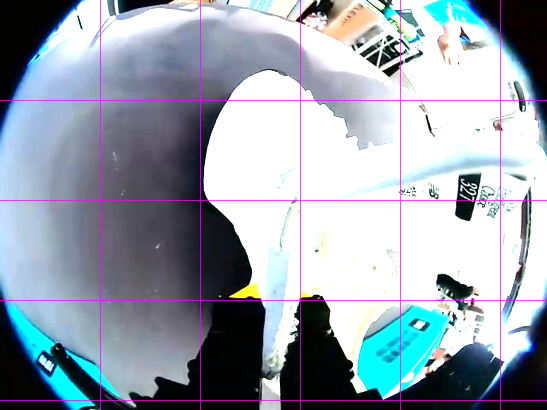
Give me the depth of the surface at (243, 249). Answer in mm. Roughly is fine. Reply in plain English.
Along the camera's viewing axis, the surface at (243, 249) is 182 mm out.
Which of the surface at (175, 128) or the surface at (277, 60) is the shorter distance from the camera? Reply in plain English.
The surface at (175, 128) and the surface at (277, 60) differ in depth, and the closer of them is the surface at (175, 128).
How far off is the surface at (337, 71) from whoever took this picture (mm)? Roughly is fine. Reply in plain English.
The distance between the lens and the surface at (337, 71) is 238 mm.
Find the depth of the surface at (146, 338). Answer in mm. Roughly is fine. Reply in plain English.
The z-distance from the camera to the surface at (146, 338) is 134 mm.
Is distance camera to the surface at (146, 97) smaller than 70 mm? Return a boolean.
False
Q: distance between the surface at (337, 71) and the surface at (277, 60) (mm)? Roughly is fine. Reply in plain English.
The segment joining the surface at (337, 71) and the surface at (277, 60) has a length of 121 mm.
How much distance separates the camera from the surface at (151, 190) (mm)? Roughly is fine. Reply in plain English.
The surface at (151, 190) has a depth from the camera of 147 mm.
